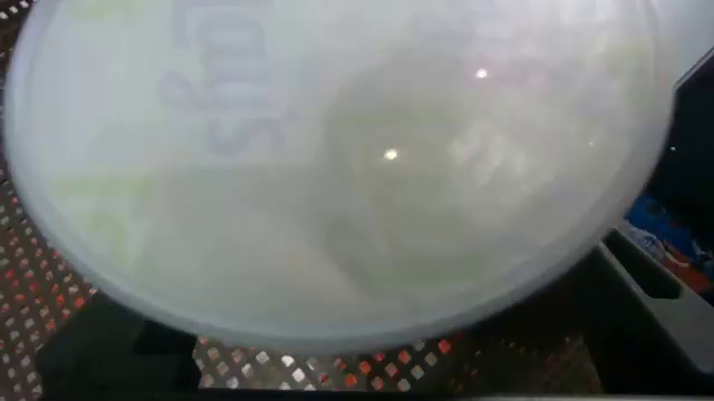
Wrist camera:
1. For this image, determine the depth of the spot at (2, 233).
Options: 0.273 m | 0.185 m | 0.126 m
0.273 m
